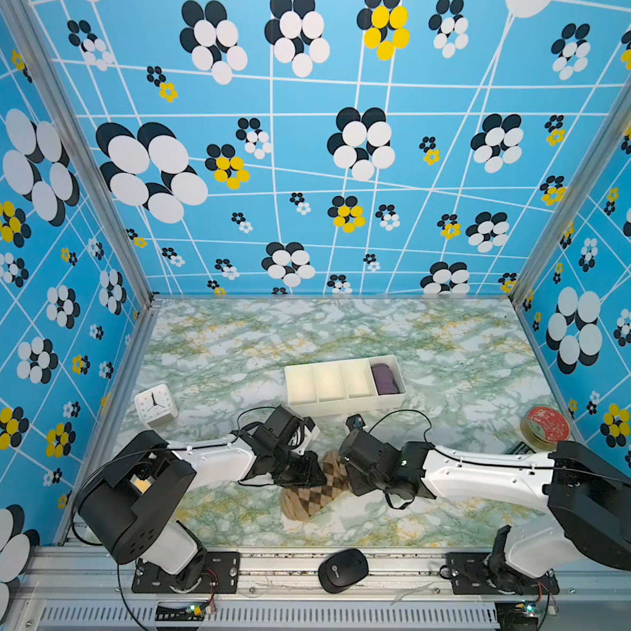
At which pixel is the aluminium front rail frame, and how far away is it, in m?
(61, 588), 0.738 m
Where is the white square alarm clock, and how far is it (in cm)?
(156, 406), 95.1 cm
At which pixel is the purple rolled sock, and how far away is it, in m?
(384, 379), 0.970 m
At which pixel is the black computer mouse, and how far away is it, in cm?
(338, 570), 72.9 cm
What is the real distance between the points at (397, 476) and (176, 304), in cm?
87.1
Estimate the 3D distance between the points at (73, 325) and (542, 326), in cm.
126.9
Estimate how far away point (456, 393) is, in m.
1.009
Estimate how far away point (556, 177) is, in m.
0.958
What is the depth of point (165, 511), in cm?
46.0
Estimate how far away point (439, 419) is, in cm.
96.4
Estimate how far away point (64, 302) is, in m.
0.867
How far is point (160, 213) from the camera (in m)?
1.036
